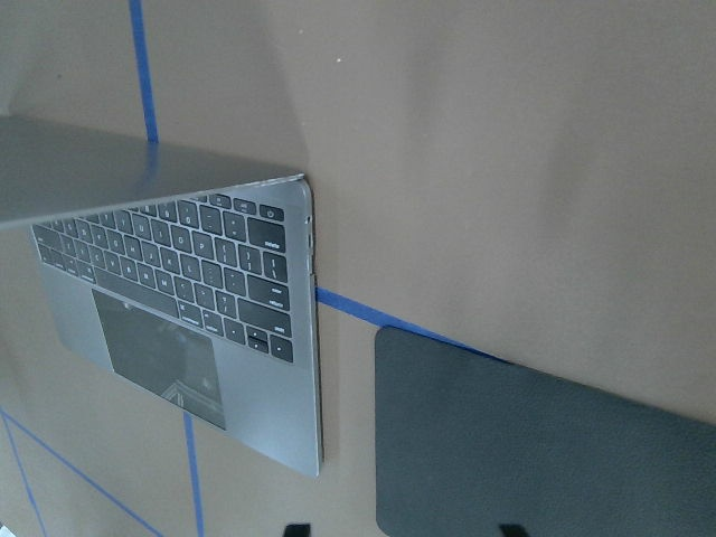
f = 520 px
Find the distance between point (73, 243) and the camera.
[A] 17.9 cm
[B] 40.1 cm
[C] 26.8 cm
[B] 40.1 cm
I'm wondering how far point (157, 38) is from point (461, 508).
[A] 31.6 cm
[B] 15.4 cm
[A] 31.6 cm
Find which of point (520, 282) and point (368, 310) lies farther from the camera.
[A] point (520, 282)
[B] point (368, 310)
[B] point (368, 310)
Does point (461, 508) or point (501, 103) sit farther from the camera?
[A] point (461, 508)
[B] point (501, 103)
[A] point (461, 508)
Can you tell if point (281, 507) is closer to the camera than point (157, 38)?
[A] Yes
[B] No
[B] No
